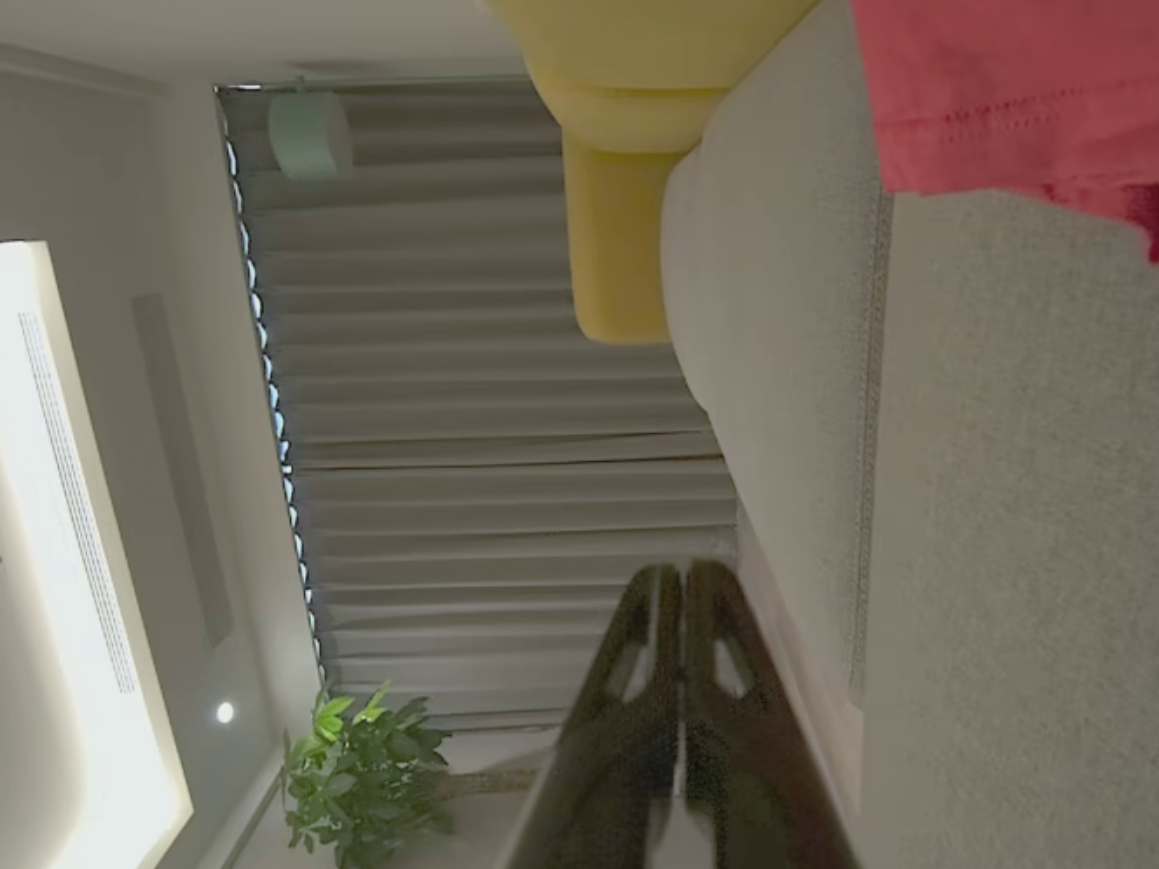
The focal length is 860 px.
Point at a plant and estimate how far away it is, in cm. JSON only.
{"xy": [367, 768], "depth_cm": 334.3}
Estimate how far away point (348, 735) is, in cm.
349.8
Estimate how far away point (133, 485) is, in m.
3.160
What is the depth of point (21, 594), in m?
2.657
